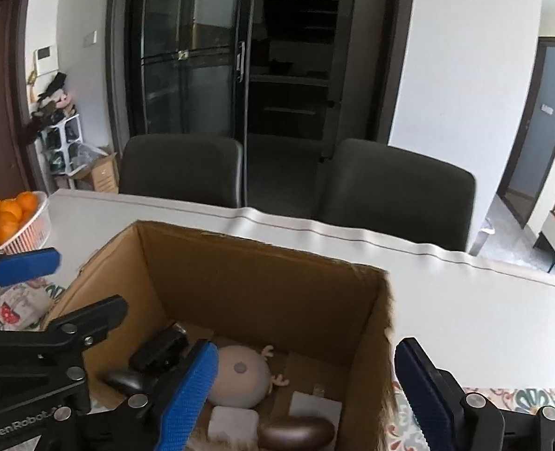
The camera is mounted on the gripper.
the silver oval case at (297,433) vs the beige round toy at (239,377) closest - The silver oval case
camera range to the white tabletop at (465,300) - 0.375 metres
range the black oval case at (122,379) to the white tabletop at (465,300) - 0.477 metres
the surface at (300,247) observed depth - 0.475 metres
d(the open cardboard box at (255,286), the silver oval case at (297,433)) - 0.131 metres
distance from the beige round toy at (239,377) to the white block at (232,421) - 0.045 metres
distance from camera to the surface at (488,155) - 1.059 metres
